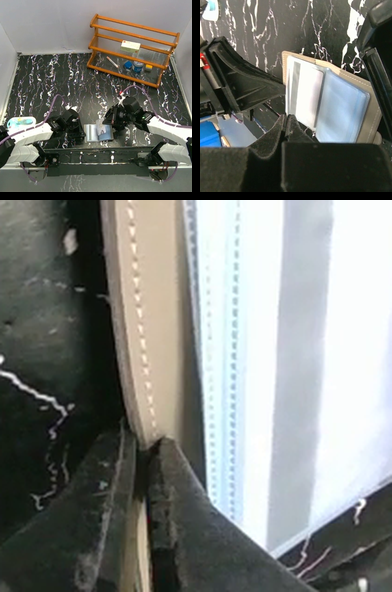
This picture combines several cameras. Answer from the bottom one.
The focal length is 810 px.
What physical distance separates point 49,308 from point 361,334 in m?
0.066

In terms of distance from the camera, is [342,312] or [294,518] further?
[294,518]

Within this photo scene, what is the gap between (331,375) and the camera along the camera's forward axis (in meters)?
0.162

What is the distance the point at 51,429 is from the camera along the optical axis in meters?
0.142

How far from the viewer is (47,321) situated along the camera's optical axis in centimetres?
13.0

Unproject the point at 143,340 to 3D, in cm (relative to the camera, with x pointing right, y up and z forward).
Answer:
(-0.9, 0.9, 13.1)

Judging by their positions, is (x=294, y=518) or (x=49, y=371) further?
(x=294, y=518)

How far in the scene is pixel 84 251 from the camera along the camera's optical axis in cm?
12.7

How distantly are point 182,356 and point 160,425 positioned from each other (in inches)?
0.53

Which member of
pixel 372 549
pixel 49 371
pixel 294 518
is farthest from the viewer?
pixel 372 549

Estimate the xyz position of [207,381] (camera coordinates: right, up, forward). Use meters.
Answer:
(0.002, 0.003, 0.140)

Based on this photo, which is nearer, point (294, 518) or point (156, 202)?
point (156, 202)

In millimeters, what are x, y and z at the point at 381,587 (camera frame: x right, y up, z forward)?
(56, -57, 248)

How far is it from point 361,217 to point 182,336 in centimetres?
4.1

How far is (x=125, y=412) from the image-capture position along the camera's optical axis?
149 mm

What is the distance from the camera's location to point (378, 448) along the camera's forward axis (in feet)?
0.609

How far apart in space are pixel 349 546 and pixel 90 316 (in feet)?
0.381

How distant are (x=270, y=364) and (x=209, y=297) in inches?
0.91

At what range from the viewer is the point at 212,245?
0.126 m

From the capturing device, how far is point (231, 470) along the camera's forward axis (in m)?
0.155

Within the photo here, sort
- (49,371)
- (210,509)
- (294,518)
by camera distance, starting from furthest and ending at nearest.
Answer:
(294,518) → (49,371) → (210,509)

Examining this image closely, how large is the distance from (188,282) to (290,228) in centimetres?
2.1

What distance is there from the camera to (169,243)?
0.124m
